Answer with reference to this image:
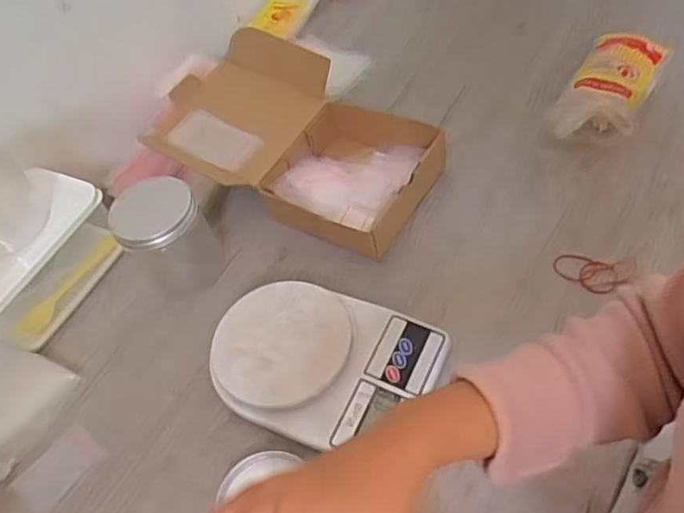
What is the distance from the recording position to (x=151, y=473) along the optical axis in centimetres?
55.9

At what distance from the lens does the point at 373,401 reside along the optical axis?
1.761ft

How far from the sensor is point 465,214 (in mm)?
671

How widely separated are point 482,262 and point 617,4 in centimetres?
46.6

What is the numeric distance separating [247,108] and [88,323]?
0.334m

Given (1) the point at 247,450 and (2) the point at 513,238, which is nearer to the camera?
(1) the point at 247,450

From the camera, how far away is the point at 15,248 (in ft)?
2.122

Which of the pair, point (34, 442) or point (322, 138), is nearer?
point (34, 442)

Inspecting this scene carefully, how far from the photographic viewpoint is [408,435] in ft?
1.079

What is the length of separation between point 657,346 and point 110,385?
0.508 meters

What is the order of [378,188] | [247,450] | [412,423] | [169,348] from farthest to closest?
[378,188], [169,348], [247,450], [412,423]

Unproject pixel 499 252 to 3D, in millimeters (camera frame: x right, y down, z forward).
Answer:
(164, -4, 637)

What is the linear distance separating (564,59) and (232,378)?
1.947 ft

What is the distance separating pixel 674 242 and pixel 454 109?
0.314 metres

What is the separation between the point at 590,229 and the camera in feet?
2.089

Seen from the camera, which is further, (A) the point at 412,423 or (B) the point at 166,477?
(B) the point at 166,477

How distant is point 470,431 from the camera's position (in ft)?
1.088

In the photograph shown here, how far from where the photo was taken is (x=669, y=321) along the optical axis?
352mm

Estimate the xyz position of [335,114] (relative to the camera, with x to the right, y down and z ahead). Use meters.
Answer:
(-0.008, -0.169, 0.732)

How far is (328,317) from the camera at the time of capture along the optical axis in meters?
0.587

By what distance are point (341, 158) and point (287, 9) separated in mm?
375

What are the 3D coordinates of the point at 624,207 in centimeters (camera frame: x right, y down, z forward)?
(29.8, -5.2, 64.9)

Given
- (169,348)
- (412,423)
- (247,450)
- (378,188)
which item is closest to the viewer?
(412,423)
